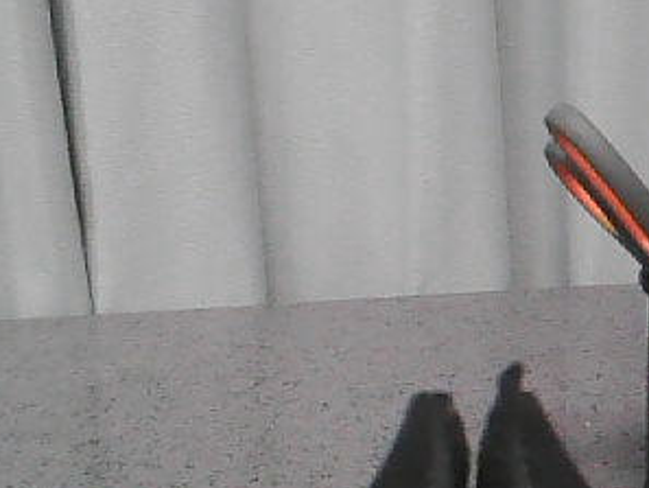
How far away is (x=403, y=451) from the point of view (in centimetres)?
9.8

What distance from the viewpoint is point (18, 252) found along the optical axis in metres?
0.68

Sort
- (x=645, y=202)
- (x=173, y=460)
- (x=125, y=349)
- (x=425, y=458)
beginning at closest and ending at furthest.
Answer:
(x=425, y=458)
(x=645, y=202)
(x=173, y=460)
(x=125, y=349)

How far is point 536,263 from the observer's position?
722 millimetres

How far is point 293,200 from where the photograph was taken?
0.71 m

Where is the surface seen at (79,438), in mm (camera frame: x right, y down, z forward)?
(-111, 89, 531)

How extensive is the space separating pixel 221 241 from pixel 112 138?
9.0 centimetres

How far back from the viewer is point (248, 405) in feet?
1.82

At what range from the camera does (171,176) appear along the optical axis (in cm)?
67.0

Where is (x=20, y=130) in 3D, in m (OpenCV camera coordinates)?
(-0.174, -0.067, 0.657)

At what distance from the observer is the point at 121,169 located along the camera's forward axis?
26.25 inches

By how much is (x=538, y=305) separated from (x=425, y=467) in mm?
593

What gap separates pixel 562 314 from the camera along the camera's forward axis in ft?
2.14

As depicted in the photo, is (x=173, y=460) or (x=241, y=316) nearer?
(x=173, y=460)

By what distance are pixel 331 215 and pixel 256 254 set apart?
0.05m

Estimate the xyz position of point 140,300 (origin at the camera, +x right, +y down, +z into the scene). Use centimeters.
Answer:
(-11.2, 3.4, 69.4)

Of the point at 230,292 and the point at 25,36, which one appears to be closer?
the point at 25,36

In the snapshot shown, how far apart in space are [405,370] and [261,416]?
0.09 m

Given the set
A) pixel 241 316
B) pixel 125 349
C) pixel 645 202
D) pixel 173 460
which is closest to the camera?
pixel 645 202

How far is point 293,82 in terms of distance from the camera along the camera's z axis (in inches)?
27.55

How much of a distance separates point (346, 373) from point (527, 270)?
19.3 cm

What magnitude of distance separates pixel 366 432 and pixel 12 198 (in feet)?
0.92
